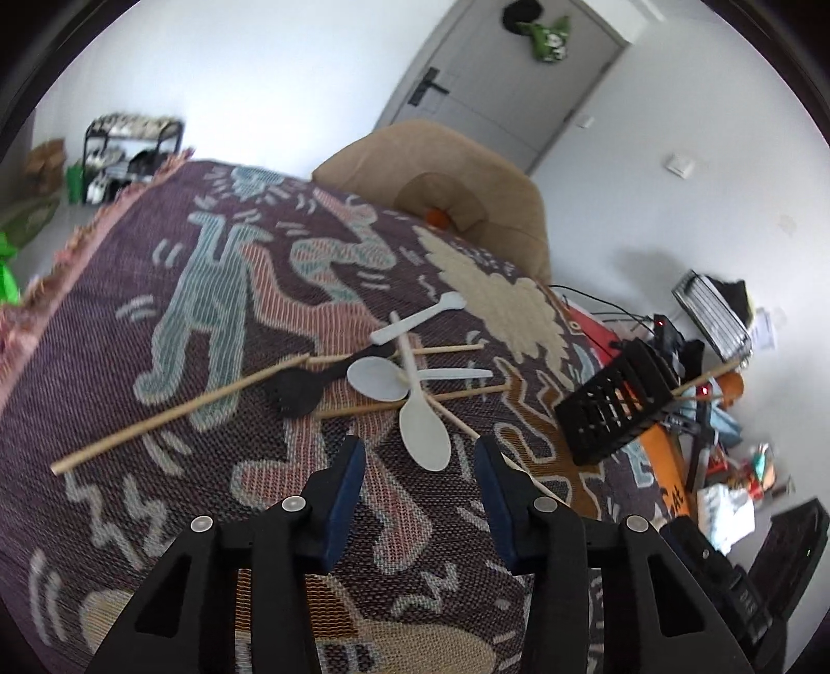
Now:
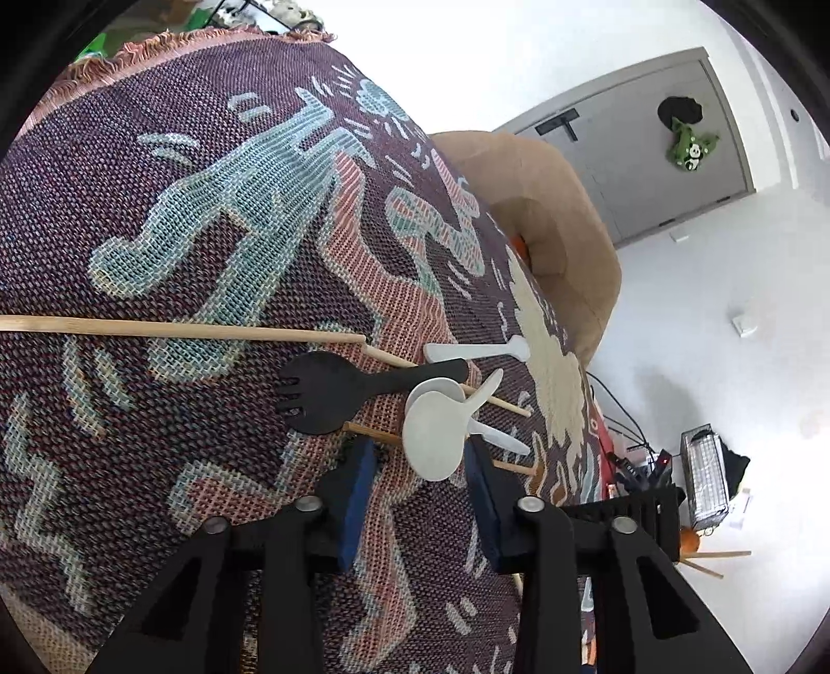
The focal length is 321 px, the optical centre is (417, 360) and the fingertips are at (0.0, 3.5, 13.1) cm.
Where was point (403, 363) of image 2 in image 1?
[342, 357]
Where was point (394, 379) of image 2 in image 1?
[340, 368]
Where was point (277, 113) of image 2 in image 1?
[187, 244]
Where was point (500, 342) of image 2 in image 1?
[431, 305]
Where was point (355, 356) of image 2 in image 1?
[309, 366]
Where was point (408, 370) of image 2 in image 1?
[347, 359]
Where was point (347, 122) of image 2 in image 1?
[237, 217]
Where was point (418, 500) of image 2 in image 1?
[393, 438]
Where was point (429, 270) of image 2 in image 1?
[344, 287]
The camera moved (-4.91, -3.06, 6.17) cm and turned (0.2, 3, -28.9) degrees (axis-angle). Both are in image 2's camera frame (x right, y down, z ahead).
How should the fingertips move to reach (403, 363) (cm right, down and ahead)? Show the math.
Same point in image 1: (342, 357)
Lens distortion: small
With the camera's turn undone = (342, 357) rotated by (-0.2, -3, 28.9) degrees = (335, 318)
Parallax in x = 335 − 403 = -68 px
Pixels from centre = 335 − 417 = -82 px
Depth = (focal length × move right − pixels from centre × move ahead) ÷ parallax = (321 × (-4.91) − (-82) × 6.17) ÷ (-68) = (-1576.11 − (-505.94)) ÷ (-68) = -1070.17 ÷ (-68) = 15.7 cm
Right of the camera = (x − centre x) × depth ÷ focal length = (403 − 417) × 15.7 ÷ 321 = -0.7 cm
Down from the camera = (y − centre y) × depth ÷ focal length = (363 − 360) × 15.7 ÷ 321 = 0.1 cm
From the fingertips = (right, down, depth) − fingertips = (-0.7, 0.1, 15.7) − (0.0, 3.5, 13.1) = (-0.7, -3.4, 2.6) cm
If I closed now, would that point be between the fingertips? no
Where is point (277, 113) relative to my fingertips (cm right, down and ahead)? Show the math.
Same point in image 1: (187, 244)
Lens distortion: too large to triangulate
Depth ≈ 14.3 cm
Right of the camera ≈ -8.9 cm
Down from the camera ≈ -15.8 cm
From the fingertips = (right, down, depth) − fingertips = (-8.9, -15.8, 14.3) − (0.0, 3.5, 13.1) = (-8.9, -19.3, 1.2) cm
If I closed now, would that point be between the fingertips? no
